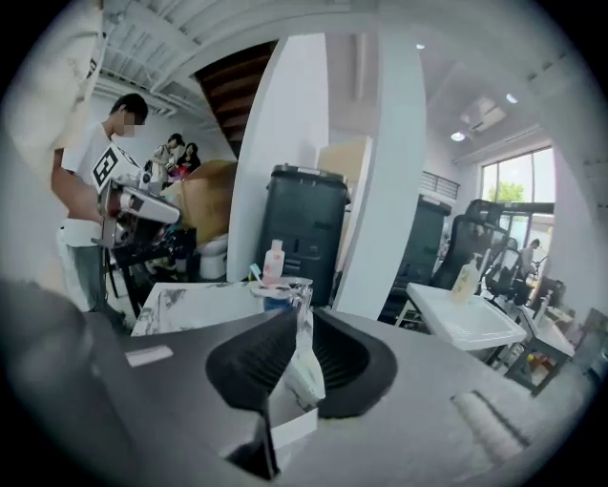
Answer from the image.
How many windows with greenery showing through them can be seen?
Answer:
One
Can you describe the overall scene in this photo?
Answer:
This is a fisheye view of a bright indoor workspace with white walls, large dark bins and office chairs. A person in a white top stands on the left next to some equipment, with other people further back. Bottles sit on light-coloured surfaces in the middle and on the right, and a window lets in daylight.
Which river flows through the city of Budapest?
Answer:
The Danube
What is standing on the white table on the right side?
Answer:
A pump bottle
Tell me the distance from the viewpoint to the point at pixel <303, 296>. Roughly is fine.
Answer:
32 centimetres.
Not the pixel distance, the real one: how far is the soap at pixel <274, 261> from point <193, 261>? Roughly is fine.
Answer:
125 centimetres.
